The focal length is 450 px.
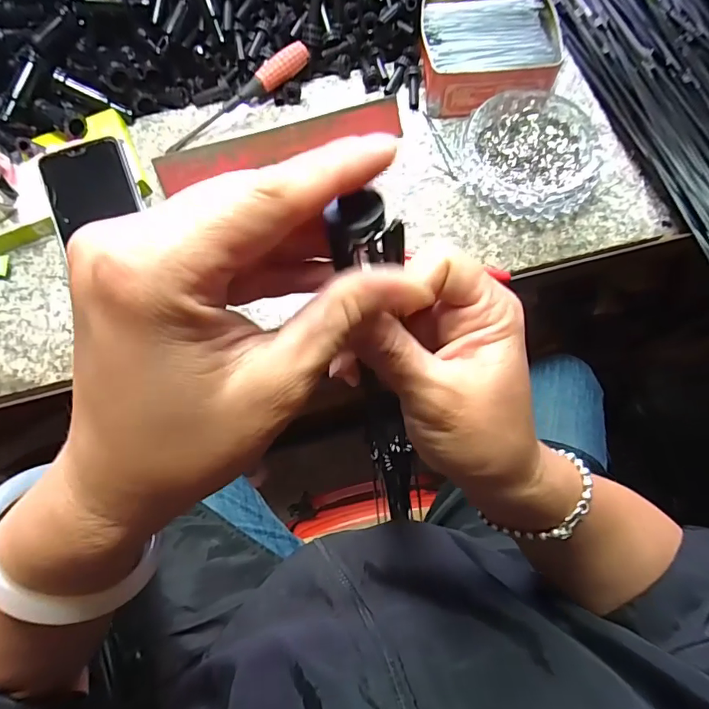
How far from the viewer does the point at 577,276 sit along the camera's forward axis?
3.505ft

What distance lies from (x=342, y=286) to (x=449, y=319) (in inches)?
2.78

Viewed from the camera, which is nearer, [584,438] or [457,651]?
[457,651]

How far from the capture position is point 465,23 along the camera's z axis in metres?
0.424

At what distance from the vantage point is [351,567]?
38.0 centimetres

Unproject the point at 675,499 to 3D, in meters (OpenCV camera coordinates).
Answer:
(0.733, 0.331, 1.020)

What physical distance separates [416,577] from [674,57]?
544 mm

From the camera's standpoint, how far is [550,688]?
21.1cm

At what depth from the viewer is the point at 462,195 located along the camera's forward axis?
414 mm

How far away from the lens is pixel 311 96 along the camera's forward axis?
461mm

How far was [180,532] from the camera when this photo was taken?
0.459 m

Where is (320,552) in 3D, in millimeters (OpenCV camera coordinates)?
(-31, 180, 408)

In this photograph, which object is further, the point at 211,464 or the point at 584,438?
the point at 584,438

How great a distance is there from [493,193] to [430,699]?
36.4 cm

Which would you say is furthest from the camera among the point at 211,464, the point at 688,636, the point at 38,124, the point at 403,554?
the point at 38,124

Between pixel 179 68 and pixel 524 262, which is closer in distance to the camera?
pixel 524 262

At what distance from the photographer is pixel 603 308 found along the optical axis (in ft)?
3.458

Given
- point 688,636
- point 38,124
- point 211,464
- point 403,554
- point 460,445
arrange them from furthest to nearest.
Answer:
point 38,124 → point 403,554 → point 688,636 → point 460,445 → point 211,464

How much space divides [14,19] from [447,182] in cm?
42.4

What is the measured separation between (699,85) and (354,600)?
0.569 m

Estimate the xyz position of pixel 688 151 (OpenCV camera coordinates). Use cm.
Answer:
(31.6, -19.2, 42.2)

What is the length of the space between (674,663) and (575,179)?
0.351m

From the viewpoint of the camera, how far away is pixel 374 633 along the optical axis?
28.7 cm
